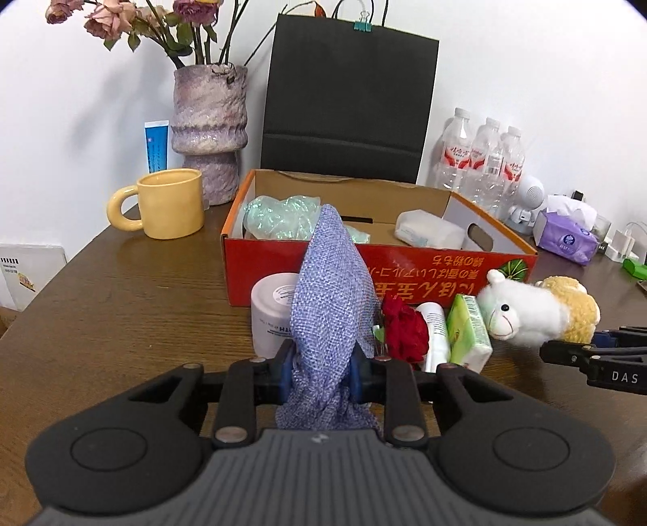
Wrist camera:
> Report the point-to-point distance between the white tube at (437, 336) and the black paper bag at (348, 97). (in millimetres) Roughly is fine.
The distance is about 363 mm.
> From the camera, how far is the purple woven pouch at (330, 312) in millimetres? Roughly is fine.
Somewhere near 132 mm.
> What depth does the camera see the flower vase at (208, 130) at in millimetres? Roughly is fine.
409 mm, roughly.
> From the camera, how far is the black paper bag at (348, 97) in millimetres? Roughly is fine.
Its depth is about 398 mm.
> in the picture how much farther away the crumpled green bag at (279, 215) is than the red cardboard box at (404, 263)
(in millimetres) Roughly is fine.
67 mm behind.
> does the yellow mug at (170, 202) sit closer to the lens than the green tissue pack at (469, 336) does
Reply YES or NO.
NO
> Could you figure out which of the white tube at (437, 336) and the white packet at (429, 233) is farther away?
The white packet is farther.
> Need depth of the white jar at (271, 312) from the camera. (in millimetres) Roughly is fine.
Maybe 193 mm.
